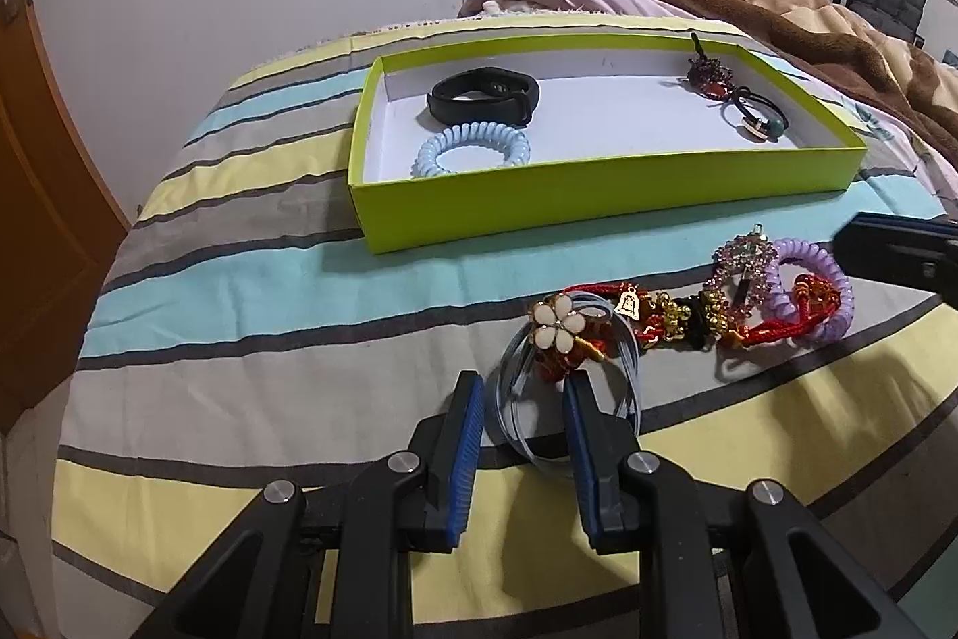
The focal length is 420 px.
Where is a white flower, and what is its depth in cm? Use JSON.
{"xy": [556, 322], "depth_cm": 11.9}
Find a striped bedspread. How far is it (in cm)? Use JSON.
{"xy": [252, 350], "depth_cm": 13.3}
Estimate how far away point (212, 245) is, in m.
0.17
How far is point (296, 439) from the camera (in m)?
0.11
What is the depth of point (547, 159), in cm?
20.3
